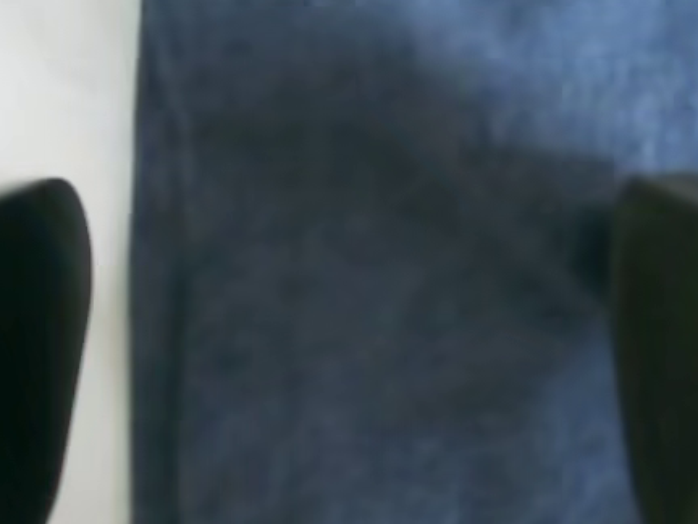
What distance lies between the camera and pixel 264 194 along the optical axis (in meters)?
0.132

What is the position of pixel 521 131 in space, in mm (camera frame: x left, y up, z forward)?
(-25, 19, 128)

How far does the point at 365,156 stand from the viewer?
0.426 feet

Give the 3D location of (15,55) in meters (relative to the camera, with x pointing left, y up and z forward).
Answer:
(0.049, 0.030, 0.132)

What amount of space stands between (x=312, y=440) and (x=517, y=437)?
31 millimetres

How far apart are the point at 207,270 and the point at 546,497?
0.061m

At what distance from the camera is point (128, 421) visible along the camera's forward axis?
0.137 meters

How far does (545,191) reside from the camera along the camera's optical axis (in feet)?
0.425

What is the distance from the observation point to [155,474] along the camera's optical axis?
13.5 cm

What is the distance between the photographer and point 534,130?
0.128 meters

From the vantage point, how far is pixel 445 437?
130mm

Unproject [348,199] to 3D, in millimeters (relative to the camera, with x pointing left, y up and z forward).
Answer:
(0, 9, 131)

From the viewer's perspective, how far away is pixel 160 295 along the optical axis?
13.4 centimetres

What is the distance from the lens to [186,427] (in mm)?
133

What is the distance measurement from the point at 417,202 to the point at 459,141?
0.011 metres
